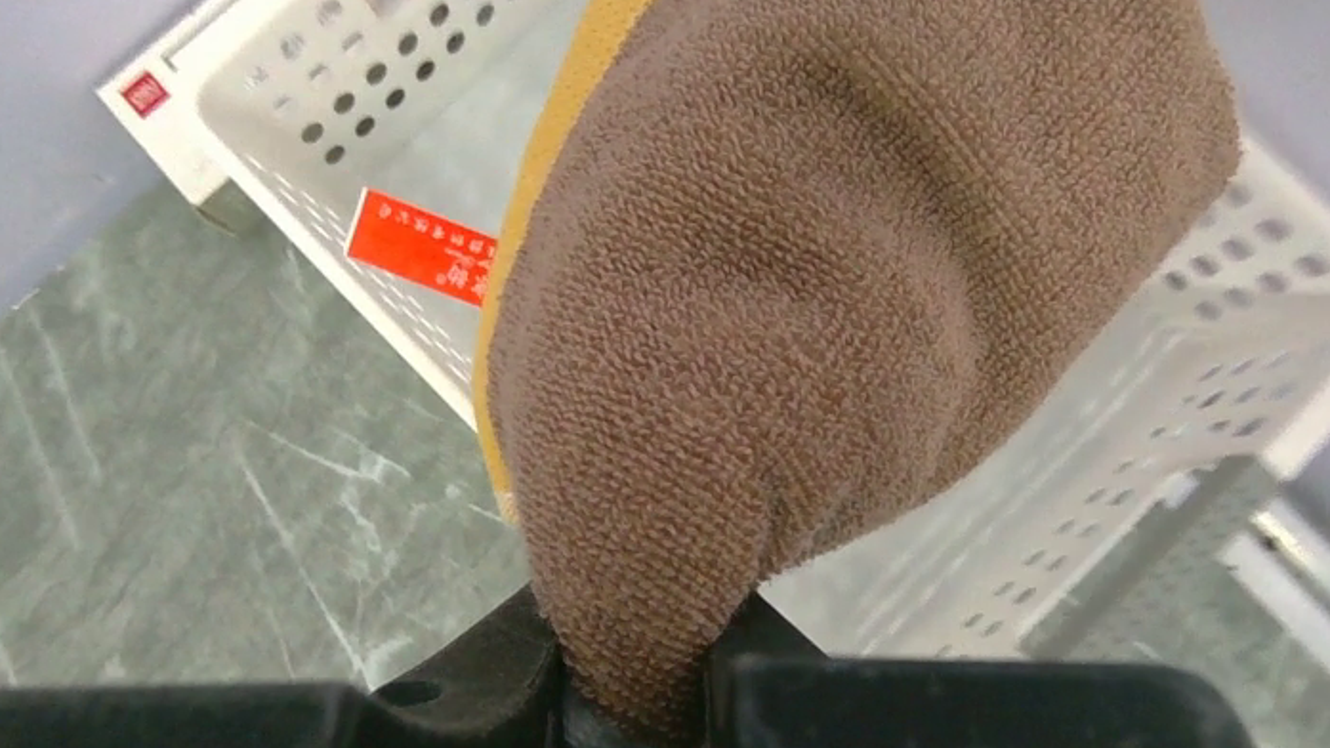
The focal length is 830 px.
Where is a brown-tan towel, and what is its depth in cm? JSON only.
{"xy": [876, 186], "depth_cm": 9.4}
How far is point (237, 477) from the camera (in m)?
0.304
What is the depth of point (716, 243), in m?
0.094
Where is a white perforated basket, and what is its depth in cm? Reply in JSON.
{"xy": [348, 96], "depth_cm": 27.3}
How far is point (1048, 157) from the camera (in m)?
0.096
